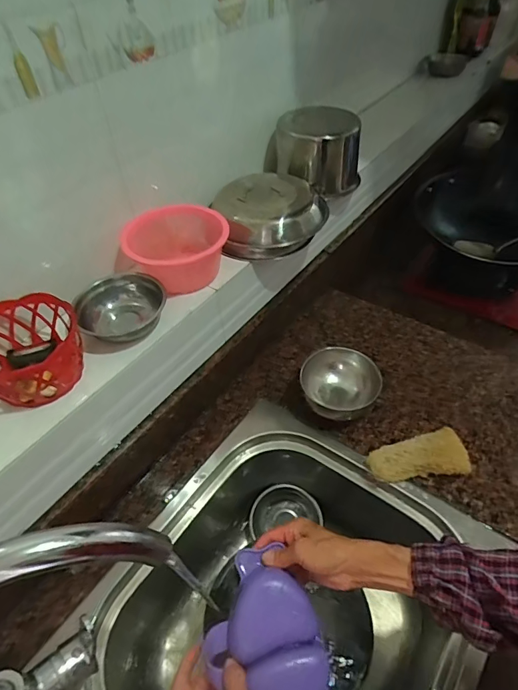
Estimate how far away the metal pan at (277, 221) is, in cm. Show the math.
Edge pixels: (211, 208), (328, 208)
True size ~ 19.6 cm
Size in the image = 328 - 211 = 117 px
Focal length ~ 430 px
Distance = focal length * true size / size in the image = 430 * 19.6 / 117 = 72.0 cm
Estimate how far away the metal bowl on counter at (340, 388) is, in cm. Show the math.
Edge pixels: (299, 383), (382, 383)
True size ~ 13.6 cm
Size in the image = 382 - 299 = 83 px
Distance = focal length * true size / size in the image = 430 * 13.6 / 83 = 70.5 cm
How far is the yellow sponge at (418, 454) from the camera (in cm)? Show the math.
Edge pixels: (365, 462), (466, 450)
True size ~ 15.0 cm
Size in the image = sqrt((466 - 365)**2 + (462 - 450)**2) = 102 px
Distance = focal length * true size / size in the image = 430 * 15.0 / 102 = 63.2 cm
